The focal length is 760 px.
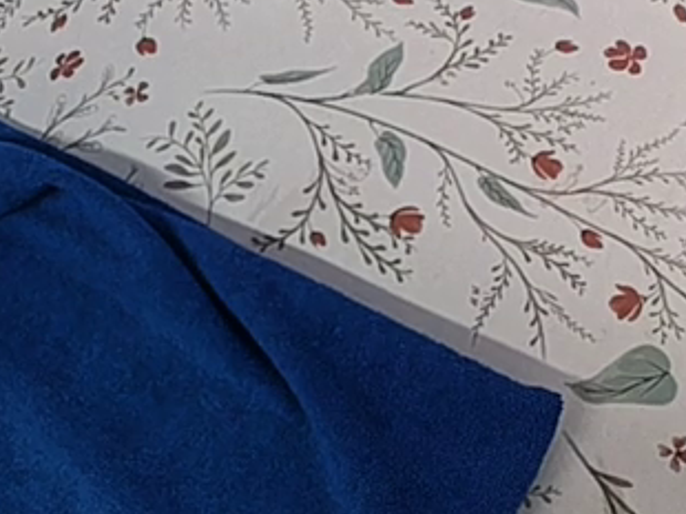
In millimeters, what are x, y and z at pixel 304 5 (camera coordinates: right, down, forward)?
(-15, -105, 305)

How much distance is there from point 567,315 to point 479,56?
0.108m

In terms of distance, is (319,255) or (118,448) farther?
(319,255)

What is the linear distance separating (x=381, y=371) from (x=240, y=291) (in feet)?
0.166

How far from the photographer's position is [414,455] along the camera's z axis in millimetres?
205

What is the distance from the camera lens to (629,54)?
10.60 inches

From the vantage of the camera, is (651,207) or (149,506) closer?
(149,506)

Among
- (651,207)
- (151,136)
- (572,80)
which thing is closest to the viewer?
(651,207)

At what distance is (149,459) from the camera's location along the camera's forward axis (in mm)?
218

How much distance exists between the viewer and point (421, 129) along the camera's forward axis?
0.268 metres

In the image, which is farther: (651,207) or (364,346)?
(651,207)

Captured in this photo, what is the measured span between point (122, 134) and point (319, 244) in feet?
0.324

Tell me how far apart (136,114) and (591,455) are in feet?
0.698

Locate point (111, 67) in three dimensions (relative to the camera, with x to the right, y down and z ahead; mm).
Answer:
(-98, -83, 309)

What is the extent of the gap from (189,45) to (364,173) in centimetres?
10.3

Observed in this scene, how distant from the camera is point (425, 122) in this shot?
269 millimetres

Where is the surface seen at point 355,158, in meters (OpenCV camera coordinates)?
(0.005, -0.035, 0.267)

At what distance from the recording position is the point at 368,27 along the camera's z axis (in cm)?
29.4

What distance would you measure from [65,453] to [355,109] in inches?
6.24

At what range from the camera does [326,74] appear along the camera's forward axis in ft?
0.941

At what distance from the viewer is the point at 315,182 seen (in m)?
0.266

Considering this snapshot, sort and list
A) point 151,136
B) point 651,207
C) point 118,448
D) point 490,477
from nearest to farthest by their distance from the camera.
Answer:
point 490,477
point 118,448
point 651,207
point 151,136

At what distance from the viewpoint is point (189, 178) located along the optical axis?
0.275m
